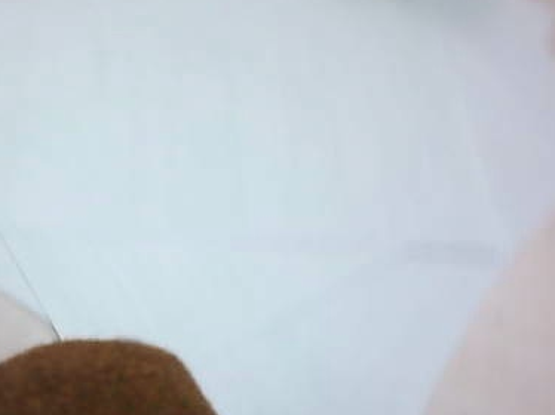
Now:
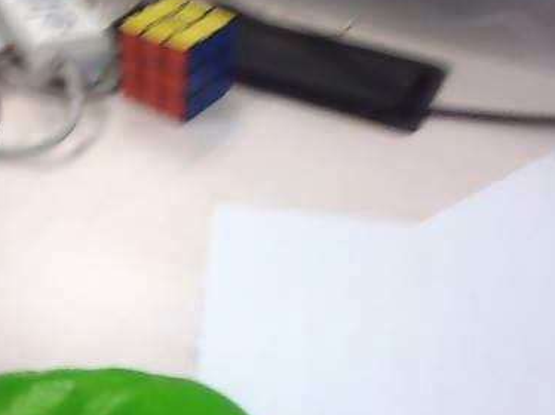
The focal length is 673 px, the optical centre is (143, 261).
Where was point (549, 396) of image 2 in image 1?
[219, 88]
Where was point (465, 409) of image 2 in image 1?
[147, 101]
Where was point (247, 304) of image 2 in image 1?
out of view
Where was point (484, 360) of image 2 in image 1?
[171, 59]
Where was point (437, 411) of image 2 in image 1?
[123, 103]
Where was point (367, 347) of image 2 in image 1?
[69, 49]
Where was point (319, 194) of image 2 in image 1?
out of view
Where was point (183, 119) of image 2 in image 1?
out of view
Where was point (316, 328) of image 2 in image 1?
[24, 31]
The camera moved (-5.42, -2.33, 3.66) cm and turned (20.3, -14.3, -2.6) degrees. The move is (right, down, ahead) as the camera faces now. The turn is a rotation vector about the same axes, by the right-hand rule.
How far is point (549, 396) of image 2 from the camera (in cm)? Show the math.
Same point in image 1: (219, 88)
Lens distortion: small
With the camera's turn undone = (219, 88) rotated by (-20.3, 14.3, 2.6) degrees = (398, 336)
Disparity in x = 398 − 549 = -151 px
Pixels from centre = 398 − 143 = 255 px
Depth = (focal length × move right − pixels from centre × move ahead) ÷ disparity = (673 × (-5.42) − 255 × 3.66) ÷ (-151) = (-3647.66 − 933.3) ÷ (-151) = -4580.96 ÷ (-151) = 30.3 cm
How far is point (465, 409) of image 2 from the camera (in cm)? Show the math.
Same point in image 1: (147, 101)
Lens distortion: small
With the camera's turn undone = (147, 101) rotated by (-20.3, 14.3, 2.6) degrees = (321, 347)
Disparity in x = 321 − 465 = -144 px
Pixels from centre = 321 − 143 = 178 px
Depth = (focal length × move right − pixels from centre × move ahead) ÷ disparity = (673 × (-5.42) − 178 × 3.66) ÷ (-144) = (-3647.66 − 651.48) ÷ (-144) = -4299.14 ÷ (-144) = 29.9 cm
